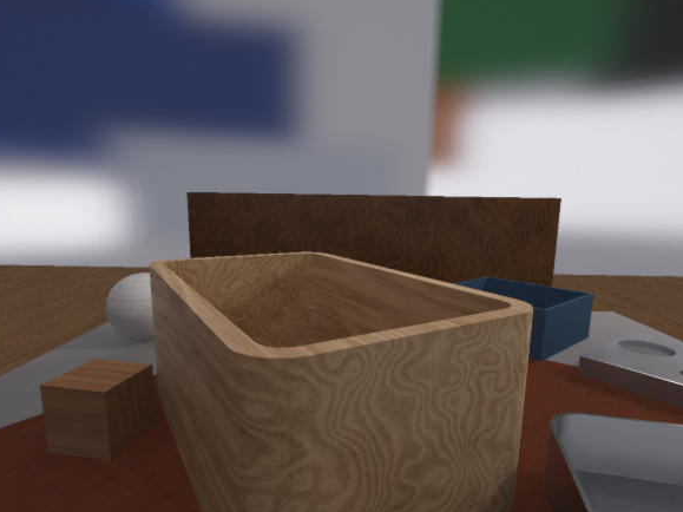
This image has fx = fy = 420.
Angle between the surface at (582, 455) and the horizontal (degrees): 90
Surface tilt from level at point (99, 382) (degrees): 0
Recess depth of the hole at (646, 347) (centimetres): 0.4
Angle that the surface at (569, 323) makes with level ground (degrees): 90
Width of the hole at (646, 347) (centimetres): 4.2
